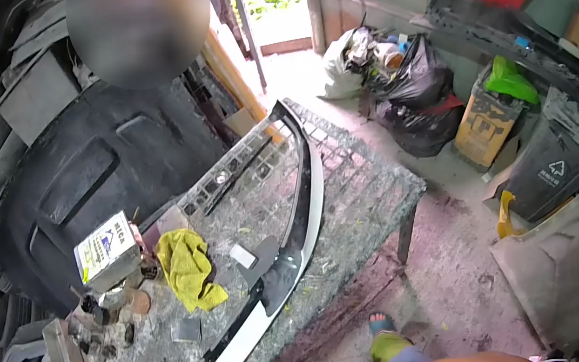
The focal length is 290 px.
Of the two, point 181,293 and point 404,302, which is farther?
point 404,302

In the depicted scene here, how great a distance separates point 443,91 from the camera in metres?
1.600

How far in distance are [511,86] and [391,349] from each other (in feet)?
4.257

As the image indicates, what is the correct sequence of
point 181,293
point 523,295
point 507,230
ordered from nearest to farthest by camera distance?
point 181,293 → point 523,295 → point 507,230

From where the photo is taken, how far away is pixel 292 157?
0.959 meters

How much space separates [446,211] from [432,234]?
0.605ft

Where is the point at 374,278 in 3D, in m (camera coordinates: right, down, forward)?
(0.450, 0.525, 1.427)

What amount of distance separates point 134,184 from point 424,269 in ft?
5.843

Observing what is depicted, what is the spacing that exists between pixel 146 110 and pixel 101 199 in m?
0.620

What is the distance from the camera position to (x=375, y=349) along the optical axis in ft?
2.339

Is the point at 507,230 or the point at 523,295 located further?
the point at 507,230

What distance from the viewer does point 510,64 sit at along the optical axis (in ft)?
3.513

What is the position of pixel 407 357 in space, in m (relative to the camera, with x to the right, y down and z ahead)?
(0.271, 0.428, 0.550)

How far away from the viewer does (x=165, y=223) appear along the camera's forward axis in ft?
3.152

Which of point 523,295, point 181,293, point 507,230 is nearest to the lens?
point 181,293

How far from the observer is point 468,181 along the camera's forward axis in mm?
1613

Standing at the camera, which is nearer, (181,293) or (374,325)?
(181,293)

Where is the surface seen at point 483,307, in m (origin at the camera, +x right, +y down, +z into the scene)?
(1.046, 0.697, 1.187)

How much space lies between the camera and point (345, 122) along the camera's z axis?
6.753 ft

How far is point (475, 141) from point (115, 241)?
188.0 cm

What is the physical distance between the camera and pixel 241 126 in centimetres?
188.3

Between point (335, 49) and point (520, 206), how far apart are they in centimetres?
167.9

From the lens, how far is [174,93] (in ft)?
4.678
